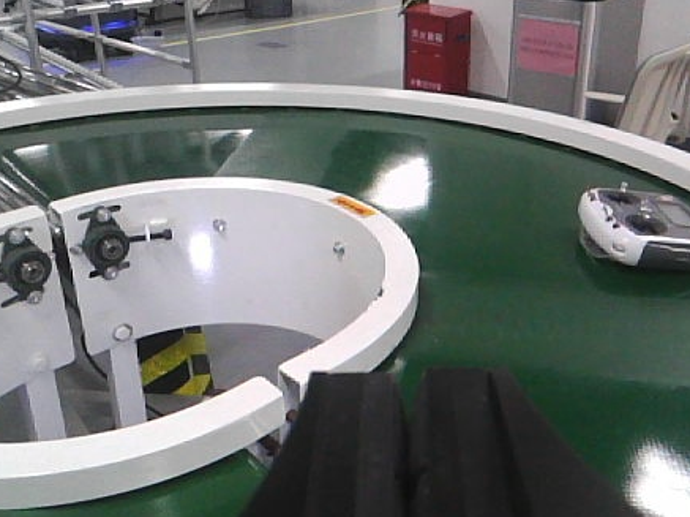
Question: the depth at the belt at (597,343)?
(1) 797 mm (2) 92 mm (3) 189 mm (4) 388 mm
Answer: (1)

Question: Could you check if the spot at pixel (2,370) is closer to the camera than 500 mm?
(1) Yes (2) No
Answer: (2)

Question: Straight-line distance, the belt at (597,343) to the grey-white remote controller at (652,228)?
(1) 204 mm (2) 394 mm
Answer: (1)

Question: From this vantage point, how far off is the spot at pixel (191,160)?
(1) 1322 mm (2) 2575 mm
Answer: (1)

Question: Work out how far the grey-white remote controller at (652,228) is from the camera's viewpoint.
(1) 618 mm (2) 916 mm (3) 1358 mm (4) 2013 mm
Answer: (2)

